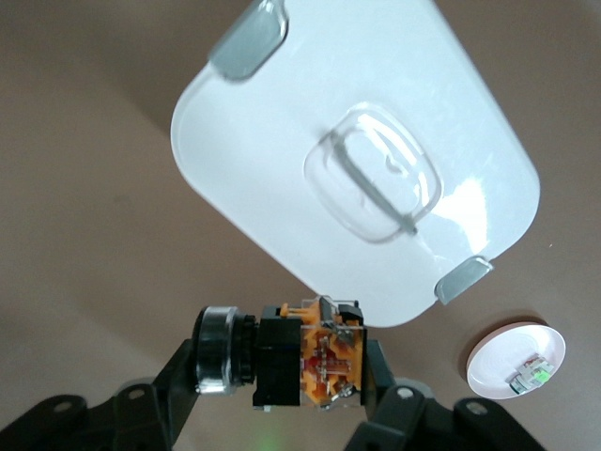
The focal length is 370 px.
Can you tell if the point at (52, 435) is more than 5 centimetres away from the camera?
yes

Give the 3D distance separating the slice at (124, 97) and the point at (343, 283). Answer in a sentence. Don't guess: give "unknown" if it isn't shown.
unknown

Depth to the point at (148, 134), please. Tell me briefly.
Depth: 43.2 centimetres.

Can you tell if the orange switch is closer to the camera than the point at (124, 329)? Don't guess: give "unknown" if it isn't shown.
yes

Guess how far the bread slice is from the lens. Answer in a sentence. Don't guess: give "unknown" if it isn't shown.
unknown

